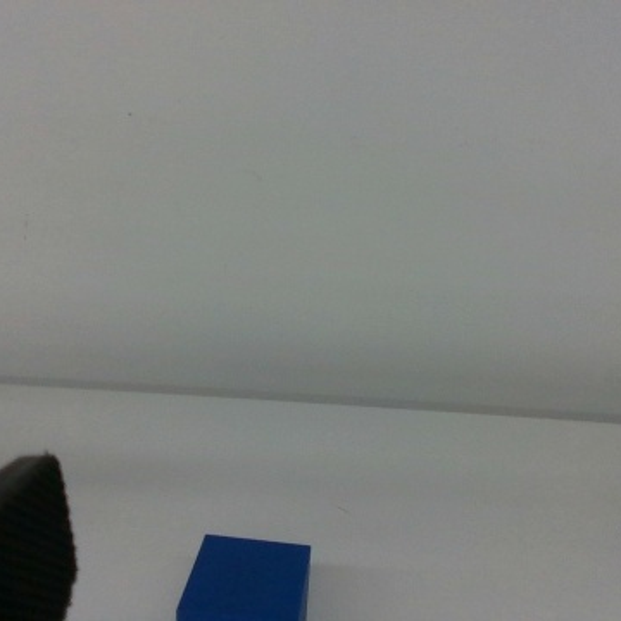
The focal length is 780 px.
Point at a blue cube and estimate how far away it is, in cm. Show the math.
Pixel: (245, 578)
Endpoints: (189, 577), (308, 585)
Size in pixels = √((308 - 189)² + (585 - 577)²) = 119 px
Real size ≈ 5.7 cm
Depth = focal length × real size / size in pixels = 780 × 5.7 / 119 = 37.4 cm
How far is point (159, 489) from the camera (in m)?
0.491
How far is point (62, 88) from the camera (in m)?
0.569
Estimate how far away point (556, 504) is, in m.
0.503
